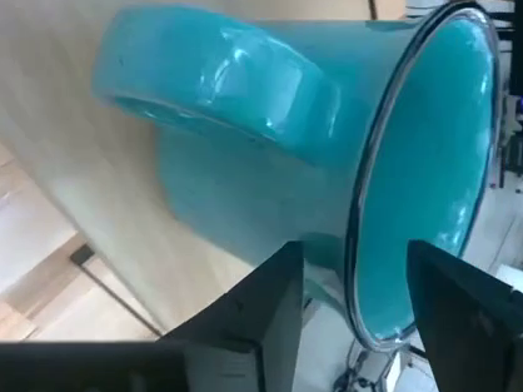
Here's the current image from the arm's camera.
Q: lateral offset of the teal mug @ (x=324, y=119) from the end effector's fingertips. (in meters)
left by 0.009
From the camera's perspective on the wrist, up or down to point at the teal mug @ (x=324, y=119)?
up
